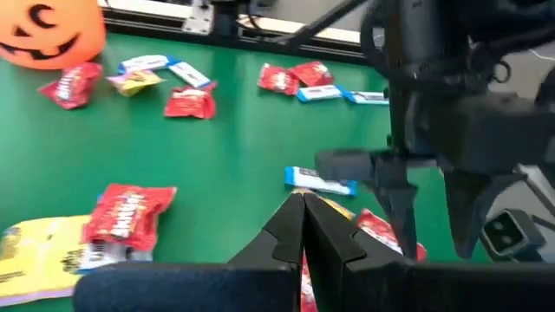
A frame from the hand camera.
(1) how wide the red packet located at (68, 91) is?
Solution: roughly 8.0 centimetres
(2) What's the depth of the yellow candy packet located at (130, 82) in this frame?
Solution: About 41.9 centimetres from the camera.
